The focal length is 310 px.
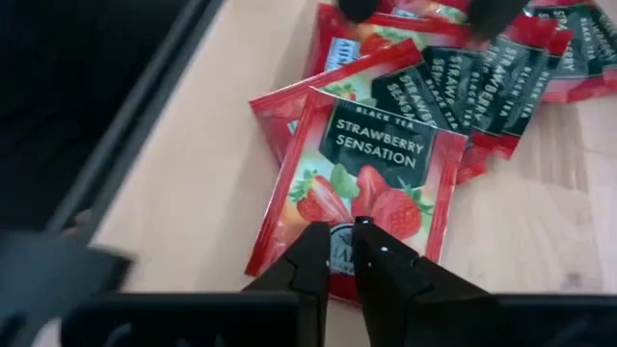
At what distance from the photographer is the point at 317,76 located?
0.130 meters

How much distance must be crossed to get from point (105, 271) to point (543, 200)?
165 mm

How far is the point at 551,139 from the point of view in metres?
0.136

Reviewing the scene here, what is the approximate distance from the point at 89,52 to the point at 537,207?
22.1 centimetres

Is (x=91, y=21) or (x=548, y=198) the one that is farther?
(x=91, y=21)

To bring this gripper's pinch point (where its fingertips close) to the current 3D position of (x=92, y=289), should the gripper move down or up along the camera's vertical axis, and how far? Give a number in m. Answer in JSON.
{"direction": "down", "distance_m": 0.019}

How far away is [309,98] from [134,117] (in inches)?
3.22

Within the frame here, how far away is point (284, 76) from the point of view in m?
0.150

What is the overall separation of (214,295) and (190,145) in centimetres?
11.0

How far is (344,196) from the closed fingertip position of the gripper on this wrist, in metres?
0.012

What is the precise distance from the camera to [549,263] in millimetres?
113

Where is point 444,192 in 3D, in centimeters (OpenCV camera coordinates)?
(4.8, 0.6, 11.3)

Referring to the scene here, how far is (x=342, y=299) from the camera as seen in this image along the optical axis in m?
0.102

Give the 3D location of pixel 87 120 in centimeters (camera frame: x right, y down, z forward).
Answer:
(-10.2, -2.5, 14.1)

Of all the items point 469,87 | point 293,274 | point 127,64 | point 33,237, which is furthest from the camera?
point 127,64

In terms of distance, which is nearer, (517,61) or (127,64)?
(517,61)

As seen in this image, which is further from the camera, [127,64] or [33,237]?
[127,64]

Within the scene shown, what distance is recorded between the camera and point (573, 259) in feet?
0.374

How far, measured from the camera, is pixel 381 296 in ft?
0.246

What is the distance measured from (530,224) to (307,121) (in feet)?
0.310

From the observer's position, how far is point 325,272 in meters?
0.071

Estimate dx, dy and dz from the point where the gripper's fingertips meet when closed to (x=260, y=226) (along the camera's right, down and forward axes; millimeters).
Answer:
(-29, 0, 10)

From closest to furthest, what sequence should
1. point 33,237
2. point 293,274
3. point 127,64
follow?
point 293,274, point 33,237, point 127,64

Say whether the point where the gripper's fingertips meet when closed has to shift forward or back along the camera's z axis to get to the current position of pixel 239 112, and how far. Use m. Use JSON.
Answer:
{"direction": "forward", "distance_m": 0.033}

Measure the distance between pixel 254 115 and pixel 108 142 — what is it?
65 millimetres

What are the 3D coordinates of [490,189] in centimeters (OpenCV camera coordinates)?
(7.2, 0.5, 12.6)

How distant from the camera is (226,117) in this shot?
0.141 meters
